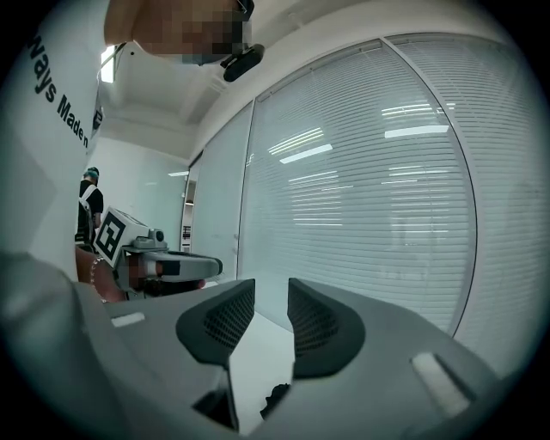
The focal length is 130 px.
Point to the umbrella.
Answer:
[275, 398]

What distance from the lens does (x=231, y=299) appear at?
0.238 ft

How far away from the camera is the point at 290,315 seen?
0.312ft

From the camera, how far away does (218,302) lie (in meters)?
0.064

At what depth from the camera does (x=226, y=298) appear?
0.070 metres

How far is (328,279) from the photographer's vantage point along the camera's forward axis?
1.173 ft

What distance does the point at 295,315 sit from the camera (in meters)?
0.090

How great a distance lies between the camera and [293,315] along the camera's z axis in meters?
0.092

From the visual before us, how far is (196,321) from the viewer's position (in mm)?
46
